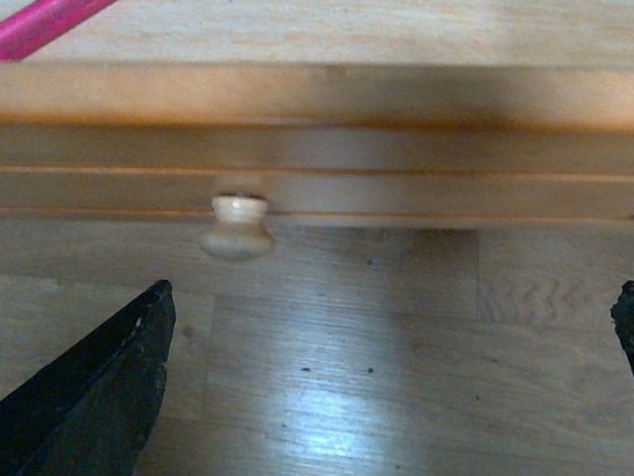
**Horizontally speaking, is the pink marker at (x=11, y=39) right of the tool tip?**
No

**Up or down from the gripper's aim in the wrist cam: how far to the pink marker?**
Estimate: 0.7 centimeters up.

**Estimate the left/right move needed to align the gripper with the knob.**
Approximately 4.1 centimeters to the left.

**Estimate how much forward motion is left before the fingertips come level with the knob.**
The knob: 6.0 centimeters.

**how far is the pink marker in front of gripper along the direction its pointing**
Approx. 14.4 centimeters.

